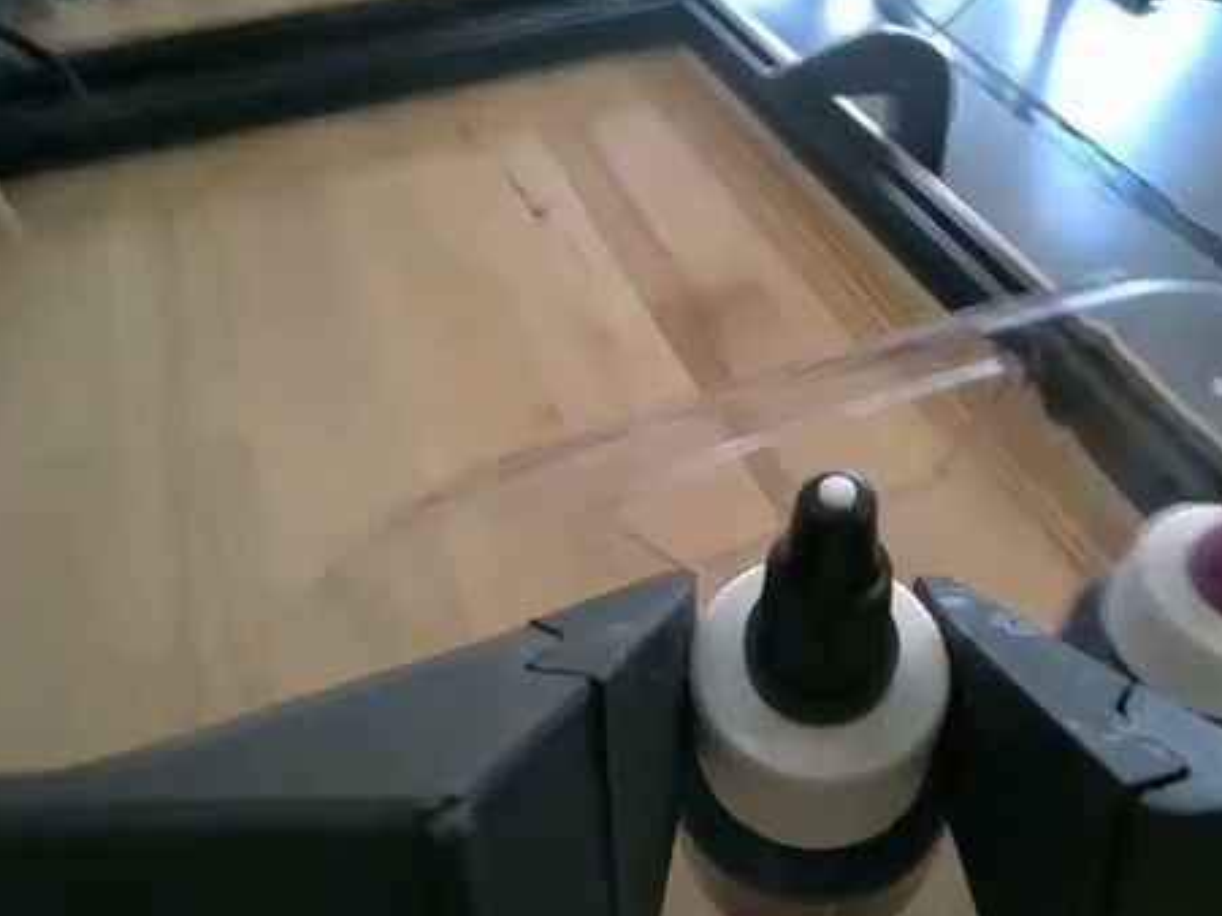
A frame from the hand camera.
**How wide does the hand have to open to take the black-tipped bottle? Use cm.**
1.3 centimetres

